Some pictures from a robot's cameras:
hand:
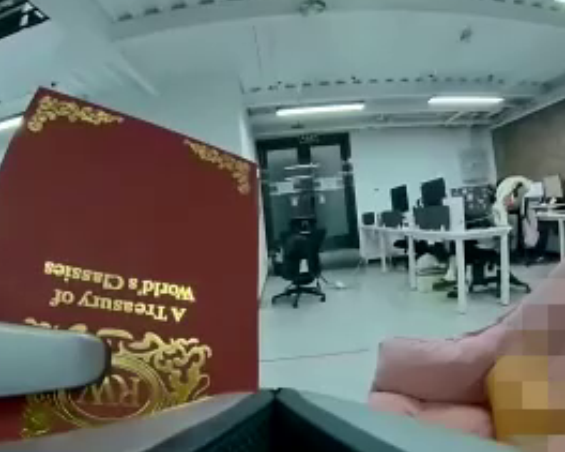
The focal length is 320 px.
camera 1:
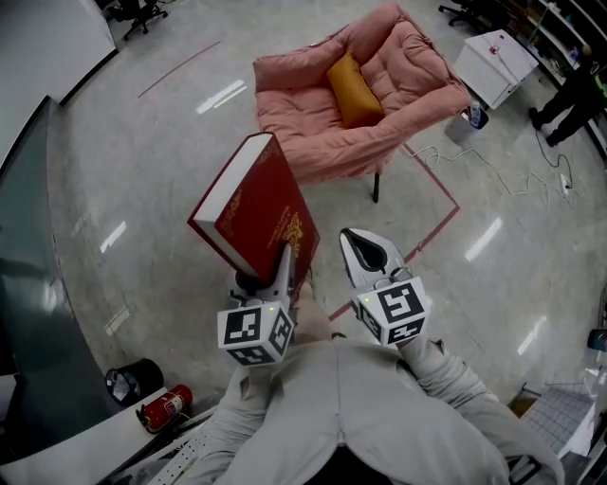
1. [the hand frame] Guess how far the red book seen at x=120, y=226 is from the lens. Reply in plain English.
0.6 feet or so.
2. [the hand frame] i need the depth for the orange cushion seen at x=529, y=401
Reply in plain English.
Depth: 1.7 feet.
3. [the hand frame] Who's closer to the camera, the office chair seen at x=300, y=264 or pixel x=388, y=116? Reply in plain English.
The office chair seen at x=300, y=264 is closer.
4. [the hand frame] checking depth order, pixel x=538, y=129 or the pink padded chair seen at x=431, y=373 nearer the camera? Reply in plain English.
The pink padded chair seen at x=431, y=373, it seems.
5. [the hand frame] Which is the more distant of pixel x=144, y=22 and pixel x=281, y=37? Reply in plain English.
Pixel x=281, y=37 is further.
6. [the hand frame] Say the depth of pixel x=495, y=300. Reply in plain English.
Maybe 9.2 feet.
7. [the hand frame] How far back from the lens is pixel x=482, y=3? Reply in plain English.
Its depth is about 7.6 feet.
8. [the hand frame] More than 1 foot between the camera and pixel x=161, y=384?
no
